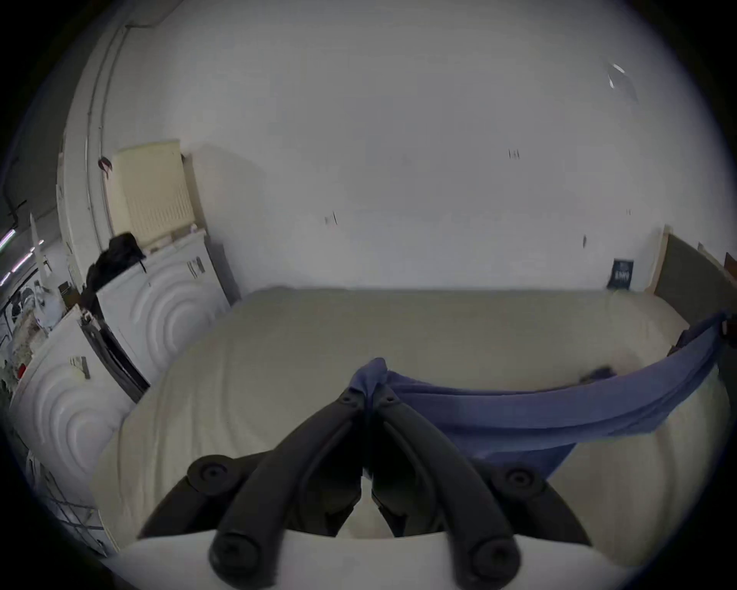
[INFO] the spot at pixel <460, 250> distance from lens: 69 cm
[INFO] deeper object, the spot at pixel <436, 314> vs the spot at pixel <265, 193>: the spot at pixel <265, 193>
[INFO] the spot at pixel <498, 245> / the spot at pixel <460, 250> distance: 14 cm
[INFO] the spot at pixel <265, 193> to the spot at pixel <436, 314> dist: 77 cm
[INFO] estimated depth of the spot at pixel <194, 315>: 72 cm
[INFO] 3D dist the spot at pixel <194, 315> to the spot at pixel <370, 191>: 85 cm
